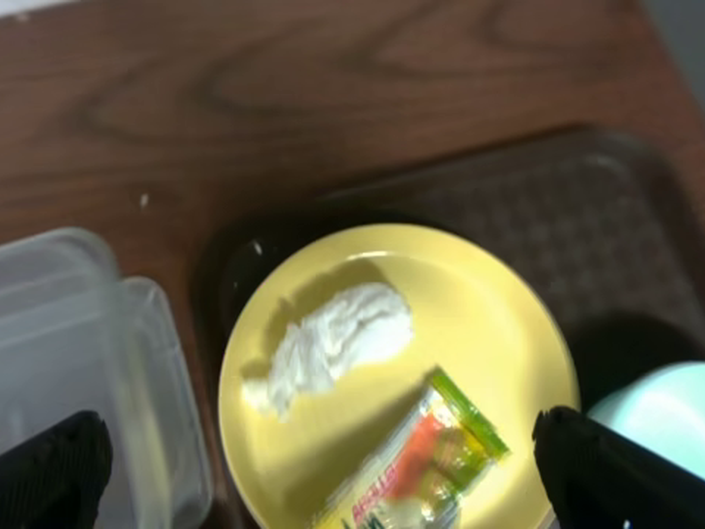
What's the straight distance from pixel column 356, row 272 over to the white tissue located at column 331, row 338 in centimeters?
About 4.6 cm
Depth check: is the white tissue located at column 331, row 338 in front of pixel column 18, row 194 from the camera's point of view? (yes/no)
Yes
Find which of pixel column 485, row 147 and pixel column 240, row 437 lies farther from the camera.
Pixel column 485, row 147
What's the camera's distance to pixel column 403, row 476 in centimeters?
About 24.3 cm
